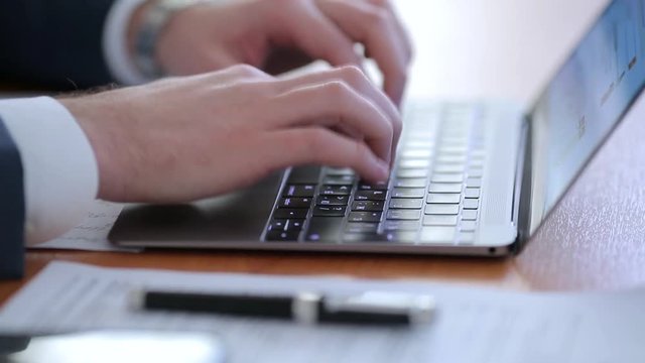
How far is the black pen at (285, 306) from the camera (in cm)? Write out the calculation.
Opposite edges: (138, 306), (434, 307)
True size parallel to the image plane ≈ 13.2 cm
Size in pixels = √((434 − 138)² + (307 − 306)²) = 296 px
Focal length ≈ 1730 px
Distance from the camera = focal length × true size / size in pixels = 1730 × 13.2 / 296 = 77.1 cm
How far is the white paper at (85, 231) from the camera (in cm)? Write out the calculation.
Opposite edges: (34, 246), (140, 251)
True size parallel to the image plane ≈ 5.4 cm
Size in pixels = √((140 − 34)² + (251 − 246)²) = 106 px
Distance from the camera = focal length × true size / size in pixels = 1730 × 5.4 / 106 = 88.1 cm
